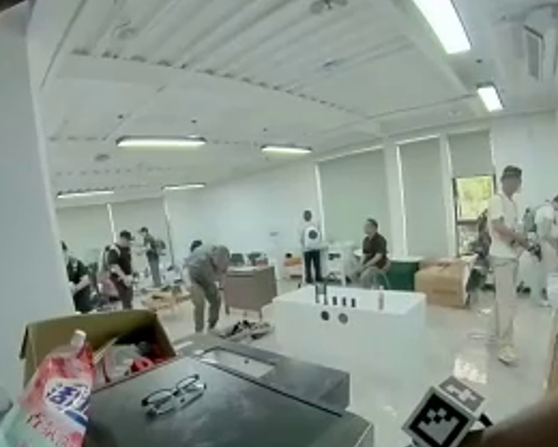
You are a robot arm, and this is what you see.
The depth of the spot at (363, 231) exceeds that of the spot at (5, 228) by 13.8 feet.
In the depth comparison of the machine at (226, 407) and the spot at (430, 274), the closer one is the machine at (226, 407).
Taking depth into account, the machine at (226, 407) and the spot at (430, 274) are 15.0 feet apart.
The camera sees the spot at (189, 119) at a depth of 13.4 feet.
Checking the spot at (28, 231) against the spot at (365, 95), the one with less depth is the spot at (28, 231).
